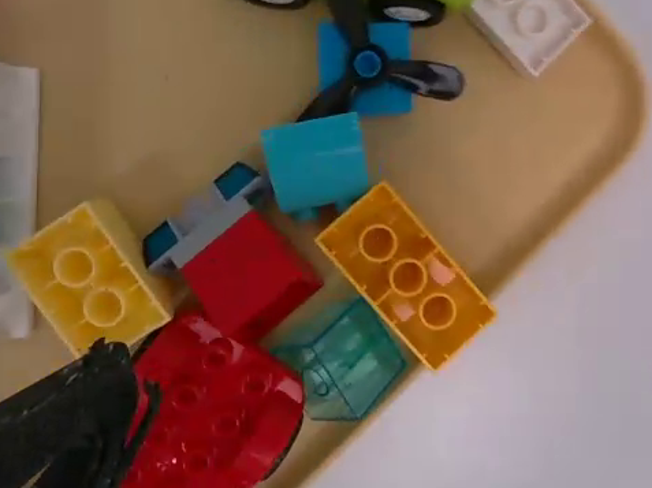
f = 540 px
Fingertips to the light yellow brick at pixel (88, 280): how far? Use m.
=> 0.127 meters
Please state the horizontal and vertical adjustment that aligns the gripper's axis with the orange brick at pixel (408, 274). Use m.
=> right 0.006 meters / down 0.041 meters
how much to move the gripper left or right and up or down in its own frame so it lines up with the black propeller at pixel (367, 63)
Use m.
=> left 0.008 meters / up 0.028 meters
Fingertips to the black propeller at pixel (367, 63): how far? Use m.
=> 0.112 meters
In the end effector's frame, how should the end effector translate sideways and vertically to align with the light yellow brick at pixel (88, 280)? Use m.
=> left 0.100 meters / down 0.034 meters
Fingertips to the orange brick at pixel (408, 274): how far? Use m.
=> 0.094 meters
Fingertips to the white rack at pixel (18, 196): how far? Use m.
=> 0.164 meters
